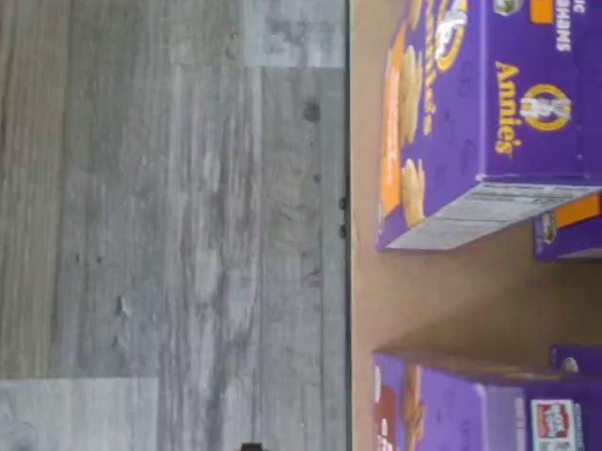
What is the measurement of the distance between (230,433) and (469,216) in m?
0.268

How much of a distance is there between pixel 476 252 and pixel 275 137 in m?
0.183

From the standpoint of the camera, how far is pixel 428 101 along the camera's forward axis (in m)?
0.249

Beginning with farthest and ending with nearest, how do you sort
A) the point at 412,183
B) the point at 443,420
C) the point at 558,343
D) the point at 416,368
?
the point at 558,343 > the point at 412,183 > the point at 416,368 > the point at 443,420

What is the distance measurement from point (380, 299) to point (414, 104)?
146 millimetres

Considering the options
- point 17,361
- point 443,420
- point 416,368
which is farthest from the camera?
point 17,361

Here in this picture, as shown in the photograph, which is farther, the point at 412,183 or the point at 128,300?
the point at 128,300

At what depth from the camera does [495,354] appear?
1.224 ft

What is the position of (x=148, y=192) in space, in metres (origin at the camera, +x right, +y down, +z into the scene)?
(-0.126, -0.034, 0.446)

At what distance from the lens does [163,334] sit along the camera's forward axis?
43.0 cm

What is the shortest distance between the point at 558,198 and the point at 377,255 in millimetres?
181

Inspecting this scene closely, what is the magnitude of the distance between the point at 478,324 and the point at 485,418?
8.40 inches

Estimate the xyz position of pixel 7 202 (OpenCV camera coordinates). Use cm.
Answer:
(-23.2, -2.6, 43.9)

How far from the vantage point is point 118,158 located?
44.8 centimetres

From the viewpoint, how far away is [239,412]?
1.394 ft

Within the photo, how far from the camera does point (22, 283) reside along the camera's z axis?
0.430 metres

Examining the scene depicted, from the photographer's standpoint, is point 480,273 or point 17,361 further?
point 17,361

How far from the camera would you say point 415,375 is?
24.8 cm

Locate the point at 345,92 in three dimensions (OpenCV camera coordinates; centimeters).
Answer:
(3.0, -11.7, 46.4)

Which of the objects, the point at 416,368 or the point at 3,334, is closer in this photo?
the point at 416,368

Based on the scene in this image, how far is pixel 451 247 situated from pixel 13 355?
325 millimetres

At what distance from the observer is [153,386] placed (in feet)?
1.391

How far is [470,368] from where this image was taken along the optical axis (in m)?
0.222
